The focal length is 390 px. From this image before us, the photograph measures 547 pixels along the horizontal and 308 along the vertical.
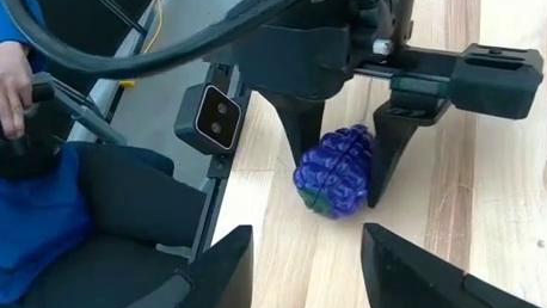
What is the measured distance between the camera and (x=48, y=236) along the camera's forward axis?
0.689m

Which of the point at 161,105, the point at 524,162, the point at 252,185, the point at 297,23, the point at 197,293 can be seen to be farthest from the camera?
the point at 161,105

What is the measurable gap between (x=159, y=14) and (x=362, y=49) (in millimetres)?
2597

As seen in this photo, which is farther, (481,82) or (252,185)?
(252,185)

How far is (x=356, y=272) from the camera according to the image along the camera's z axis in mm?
238

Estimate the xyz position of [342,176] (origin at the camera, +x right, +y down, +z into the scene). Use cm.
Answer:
(4.2, 1.4, 23.6)

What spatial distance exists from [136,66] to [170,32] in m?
2.366

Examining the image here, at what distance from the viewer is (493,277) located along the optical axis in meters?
0.200

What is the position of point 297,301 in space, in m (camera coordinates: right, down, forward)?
(0.016, 0.097, 0.249)

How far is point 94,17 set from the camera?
2284 millimetres

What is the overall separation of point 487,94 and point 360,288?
133 mm

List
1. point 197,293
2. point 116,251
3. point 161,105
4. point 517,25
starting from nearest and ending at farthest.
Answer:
point 197,293 < point 517,25 < point 116,251 < point 161,105

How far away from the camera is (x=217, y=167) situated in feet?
1.111

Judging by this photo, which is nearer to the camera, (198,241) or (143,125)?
(198,241)

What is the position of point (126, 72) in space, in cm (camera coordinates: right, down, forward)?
(-4.9, -2.7, 12.9)

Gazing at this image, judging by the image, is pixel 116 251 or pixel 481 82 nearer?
pixel 481 82

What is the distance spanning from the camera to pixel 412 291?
0.073 metres

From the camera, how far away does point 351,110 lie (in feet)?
0.961

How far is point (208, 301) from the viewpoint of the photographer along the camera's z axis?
0.062m

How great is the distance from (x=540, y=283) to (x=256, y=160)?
20.7cm

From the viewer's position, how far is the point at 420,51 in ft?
0.636

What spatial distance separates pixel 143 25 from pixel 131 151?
190.0 centimetres
